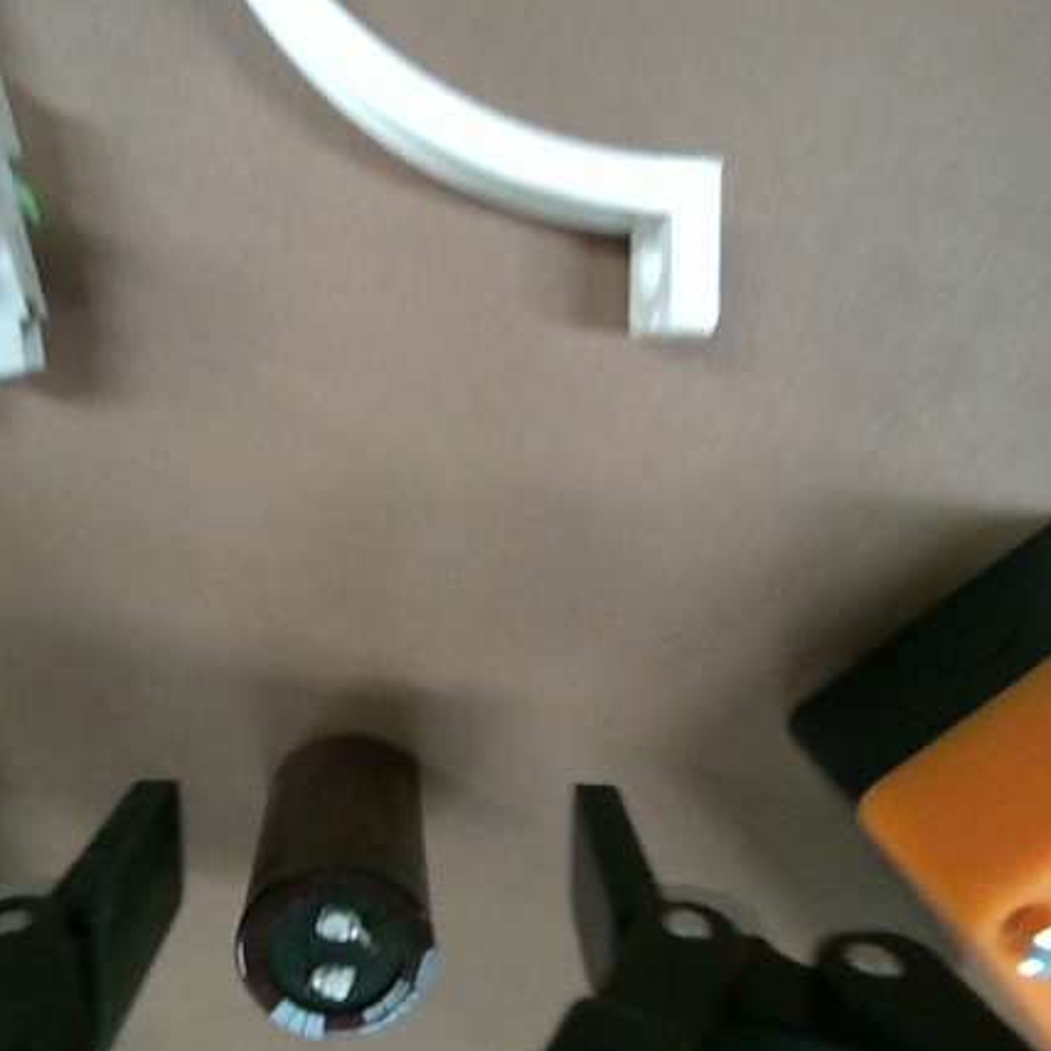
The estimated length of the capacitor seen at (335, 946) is 2 inches.
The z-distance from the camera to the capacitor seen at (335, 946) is 5 inches.
